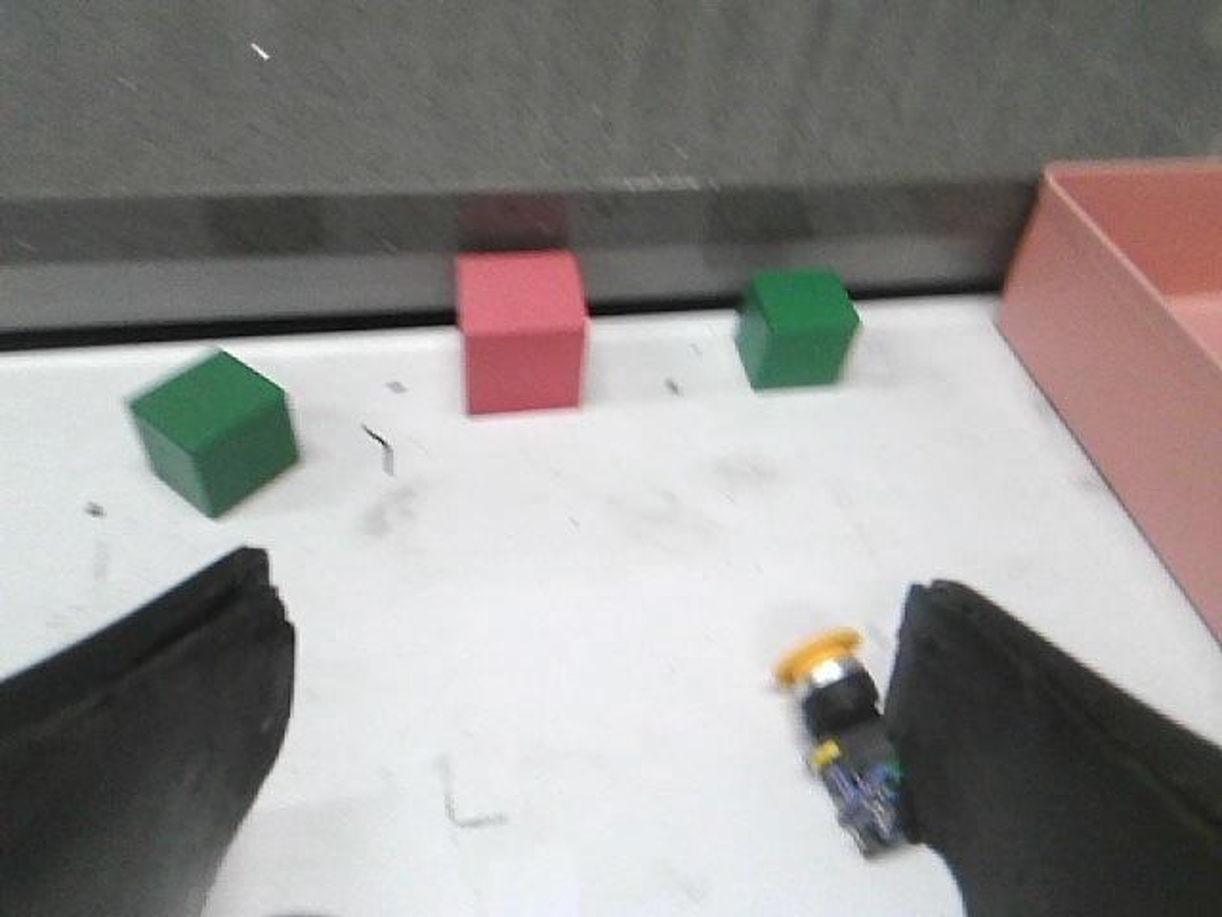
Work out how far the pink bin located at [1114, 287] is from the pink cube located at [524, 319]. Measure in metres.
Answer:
0.282 m.
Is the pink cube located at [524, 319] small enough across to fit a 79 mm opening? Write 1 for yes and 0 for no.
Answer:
1
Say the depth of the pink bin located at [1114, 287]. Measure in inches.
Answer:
17.7 in.
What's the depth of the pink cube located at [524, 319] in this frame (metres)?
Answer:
0.442 m.
